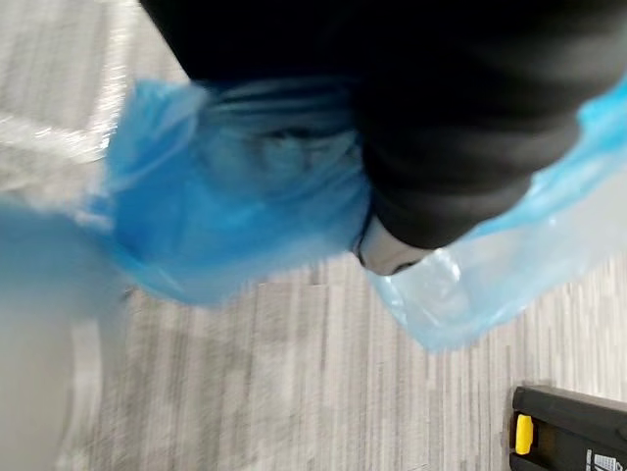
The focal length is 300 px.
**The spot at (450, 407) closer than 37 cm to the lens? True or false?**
False

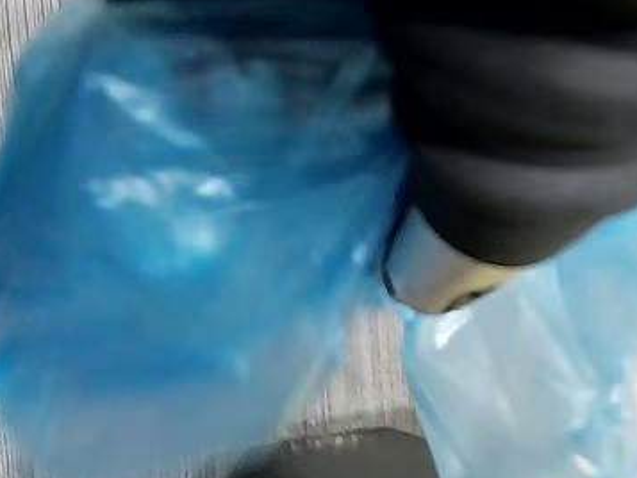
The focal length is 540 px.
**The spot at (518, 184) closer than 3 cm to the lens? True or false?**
False

